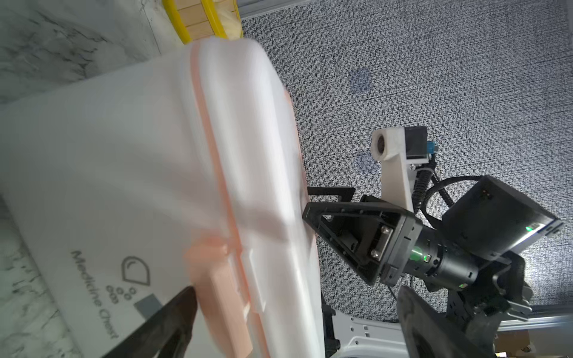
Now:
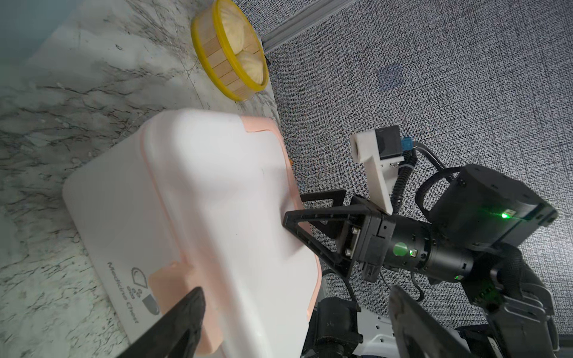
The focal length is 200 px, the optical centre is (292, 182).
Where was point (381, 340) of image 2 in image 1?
[356, 342]
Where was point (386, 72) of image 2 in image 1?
[357, 74]
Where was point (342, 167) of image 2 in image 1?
[308, 163]
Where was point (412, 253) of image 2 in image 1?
[425, 258]
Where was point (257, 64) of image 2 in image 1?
[236, 26]
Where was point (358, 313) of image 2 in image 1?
[333, 317]
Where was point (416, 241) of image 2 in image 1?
[430, 247]
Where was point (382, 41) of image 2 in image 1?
[356, 43]
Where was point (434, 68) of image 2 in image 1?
[398, 80]
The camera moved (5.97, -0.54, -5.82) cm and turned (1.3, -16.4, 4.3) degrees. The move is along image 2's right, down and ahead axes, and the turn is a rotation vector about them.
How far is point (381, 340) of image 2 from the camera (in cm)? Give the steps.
In image 1: (356, 342)
Lens distortion: small, but non-square pixels can throw off triangulation
Estimated depth ~ 33.5 cm
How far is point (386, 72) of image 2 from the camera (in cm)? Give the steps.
In image 1: (357, 74)
Lens distortion: small, but non-square pixels can throw off triangulation
Estimated depth ~ 59.8 cm
